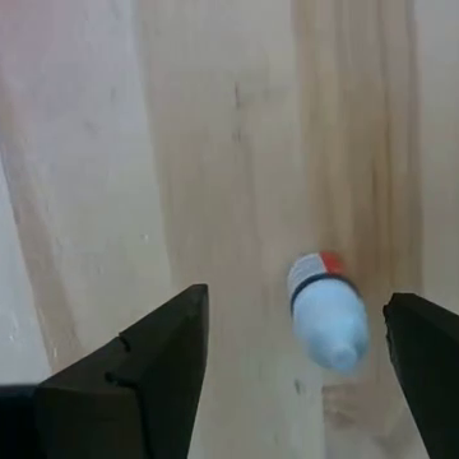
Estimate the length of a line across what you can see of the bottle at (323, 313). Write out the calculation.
Actual span ≈ 1.8 cm
Opposite edges: (292, 318), (364, 308)
Apparent span = √((364 − 292)² + (318 − 308)²) = 73 px
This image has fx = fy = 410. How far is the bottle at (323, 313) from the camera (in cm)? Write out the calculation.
Depth = focal length × actual span ÷ apparent span = 410 × 1.8 ÷ 73 = 10.1 cm
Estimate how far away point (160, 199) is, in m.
0.125
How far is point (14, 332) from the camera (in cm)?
13.2
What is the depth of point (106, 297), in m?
0.131
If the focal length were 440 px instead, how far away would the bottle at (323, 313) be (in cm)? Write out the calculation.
Depth = focal length × actual span ÷ apparent span = 440 × 1.8 ÷ 73 = 10.8 cm
